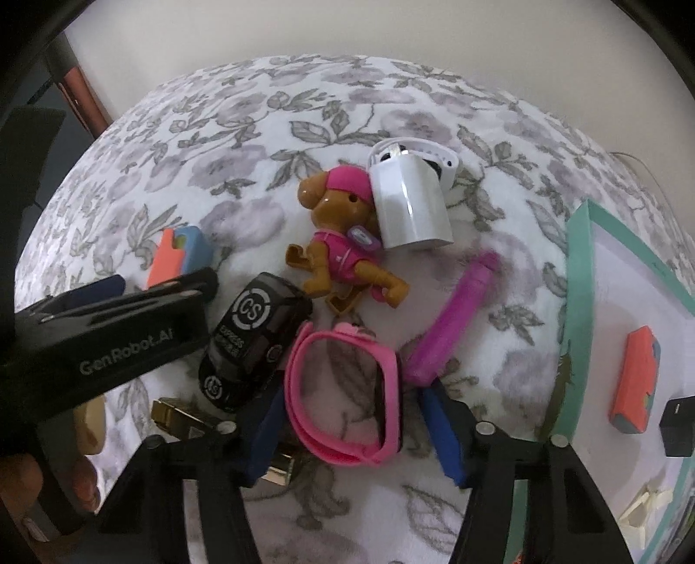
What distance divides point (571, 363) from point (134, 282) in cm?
28.8

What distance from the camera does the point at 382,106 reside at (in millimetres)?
202

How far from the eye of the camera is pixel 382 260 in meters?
0.14

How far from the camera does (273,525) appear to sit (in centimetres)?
9.9

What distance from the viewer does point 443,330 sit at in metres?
0.11

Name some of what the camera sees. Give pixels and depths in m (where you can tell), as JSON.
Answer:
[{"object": "black toy car", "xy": [254, 339], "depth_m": 0.107}, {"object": "purple stick", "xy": [456, 313], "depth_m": 0.116}, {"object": "teal-rimmed box lid", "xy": [580, 304], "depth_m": 0.110}, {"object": "pink band", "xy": [348, 391]}, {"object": "white charger", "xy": [411, 204], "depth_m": 0.109}, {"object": "black cube", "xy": [678, 427]}]

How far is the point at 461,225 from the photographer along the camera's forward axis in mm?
151

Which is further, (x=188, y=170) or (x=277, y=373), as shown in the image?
(x=188, y=170)

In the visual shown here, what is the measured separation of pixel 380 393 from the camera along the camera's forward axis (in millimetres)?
110

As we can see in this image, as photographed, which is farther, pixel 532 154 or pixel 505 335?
pixel 532 154

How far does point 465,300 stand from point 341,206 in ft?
0.24

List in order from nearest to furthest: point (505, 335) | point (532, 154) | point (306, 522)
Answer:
point (306, 522)
point (505, 335)
point (532, 154)

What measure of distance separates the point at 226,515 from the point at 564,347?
0.557 ft

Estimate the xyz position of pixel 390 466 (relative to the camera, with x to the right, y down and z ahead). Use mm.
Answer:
(18, 76, 110)

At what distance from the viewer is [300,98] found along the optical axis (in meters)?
0.22

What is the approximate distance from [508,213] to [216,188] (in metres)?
0.22

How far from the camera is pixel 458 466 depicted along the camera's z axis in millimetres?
60

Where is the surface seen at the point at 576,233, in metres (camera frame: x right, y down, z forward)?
(0.152, -0.050, 0.130)
